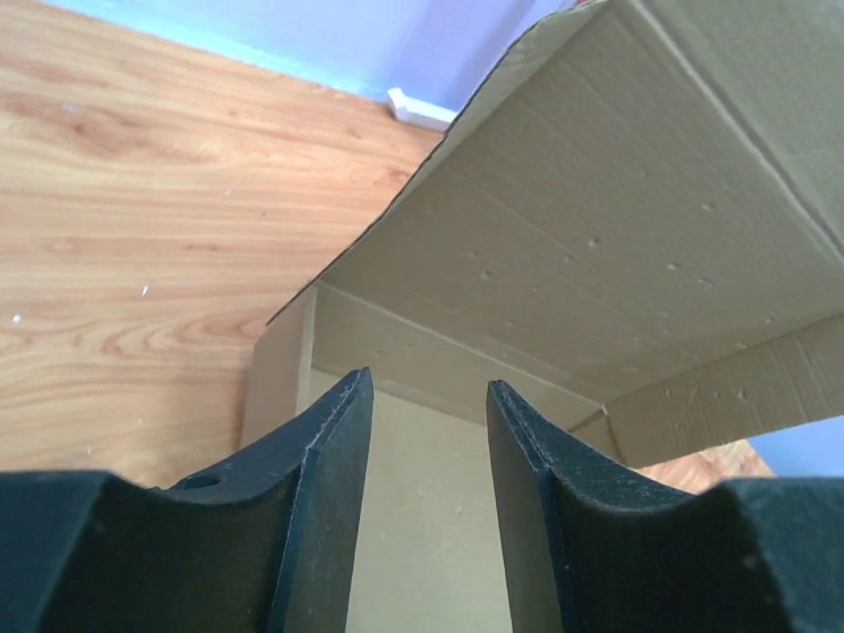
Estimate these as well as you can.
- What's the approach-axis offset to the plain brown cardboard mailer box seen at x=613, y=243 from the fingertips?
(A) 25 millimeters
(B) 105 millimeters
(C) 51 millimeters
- B
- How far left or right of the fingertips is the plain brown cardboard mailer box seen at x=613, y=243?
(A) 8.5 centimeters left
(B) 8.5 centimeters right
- B
